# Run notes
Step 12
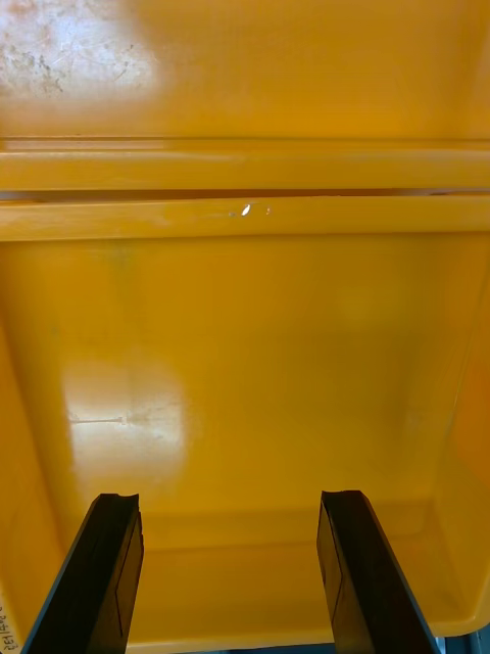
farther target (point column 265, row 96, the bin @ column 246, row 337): The bin @ column 246, row 337
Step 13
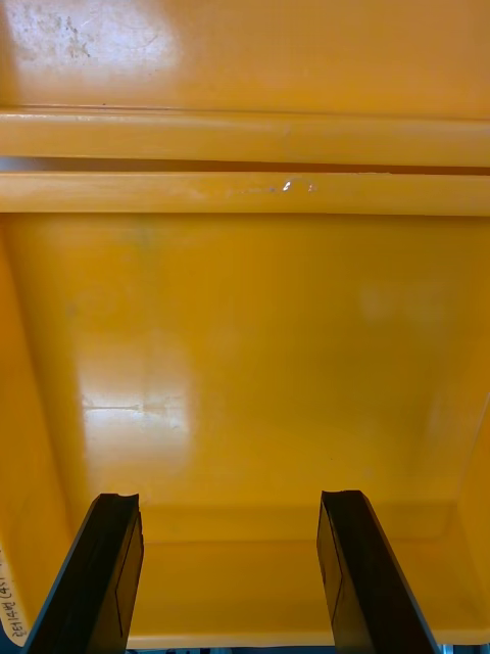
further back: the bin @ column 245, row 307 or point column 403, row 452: Point column 403, row 452
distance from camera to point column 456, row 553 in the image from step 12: 29.8 centimetres
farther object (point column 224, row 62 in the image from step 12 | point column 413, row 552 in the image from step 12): Point column 413, row 552 in the image from step 12
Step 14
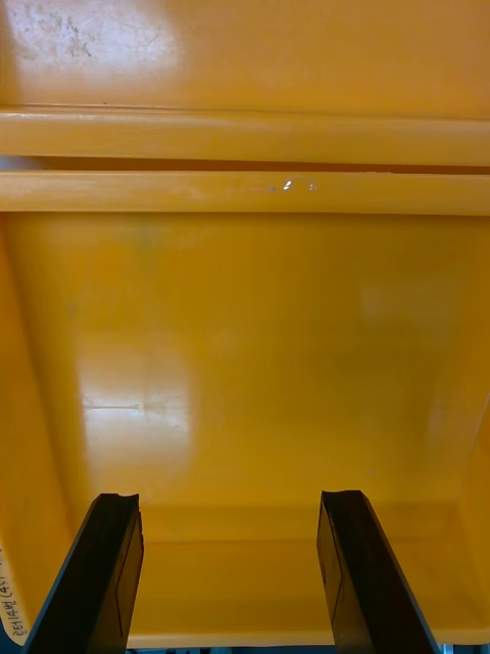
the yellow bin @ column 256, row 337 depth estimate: 24.5 centimetres
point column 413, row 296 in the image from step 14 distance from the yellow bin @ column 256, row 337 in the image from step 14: 9.6 centimetres
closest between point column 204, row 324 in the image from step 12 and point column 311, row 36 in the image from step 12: Point column 311, row 36 in the image from step 12
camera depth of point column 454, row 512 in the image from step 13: 30.7 centimetres
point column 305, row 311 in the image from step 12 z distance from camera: 24.9 centimetres
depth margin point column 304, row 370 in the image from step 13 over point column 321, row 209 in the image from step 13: 10.1 centimetres
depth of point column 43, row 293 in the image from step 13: 23.1 centimetres
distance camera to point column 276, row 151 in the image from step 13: 14.5 centimetres
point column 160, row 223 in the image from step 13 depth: 21.6 centimetres
